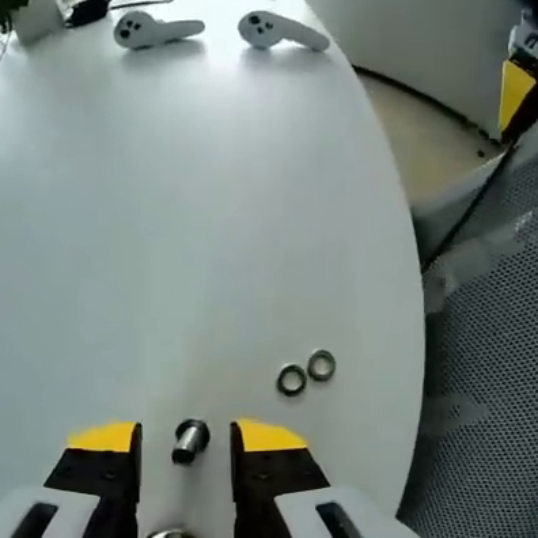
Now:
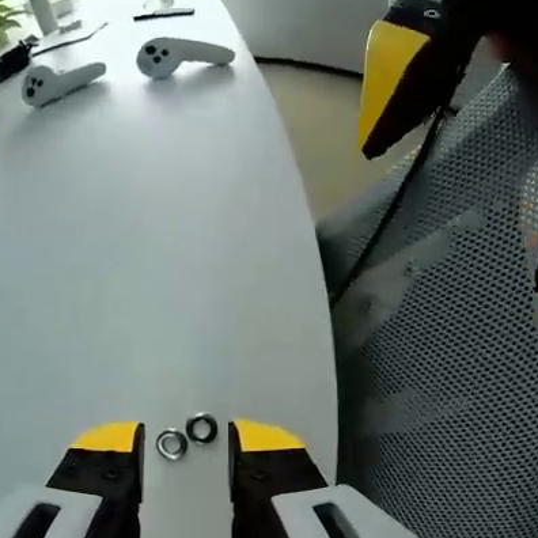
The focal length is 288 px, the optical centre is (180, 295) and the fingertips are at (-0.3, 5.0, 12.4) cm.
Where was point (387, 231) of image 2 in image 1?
[470, 220]
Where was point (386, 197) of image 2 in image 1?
[474, 190]
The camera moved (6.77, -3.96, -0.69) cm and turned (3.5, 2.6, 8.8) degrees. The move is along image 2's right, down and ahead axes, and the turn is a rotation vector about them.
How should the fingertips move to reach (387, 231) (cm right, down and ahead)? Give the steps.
In image 1: (470, 220)
Lens distortion: too large to triangulate
Depth ≈ 14.4 cm
Right of the camera ≈ 13.1 cm
Down from the camera ≈ -4.0 cm
Offset = (right, down, depth) - fingertips = (13.1, -4.0, 14.4) - (-0.3, 5.0, 12.4) = (13.4, -9.0, 2.0) cm
Between the fingers? no
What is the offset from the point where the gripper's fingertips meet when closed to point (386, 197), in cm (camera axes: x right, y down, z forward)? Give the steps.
In image 1: (474, 190)
Lens distortion: too large to triangulate
Depth ≈ 13.8 cm
Right of the camera ≈ 12.8 cm
Down from the camera ≈ -6.1 cm
Offset = (right, down, depth) - fingertips = (12.8, -6.1, 13.8) - (-0.3, 5.0, 12.4) = (13.1, -11.1, 1.4) cm
Between the fingers? no
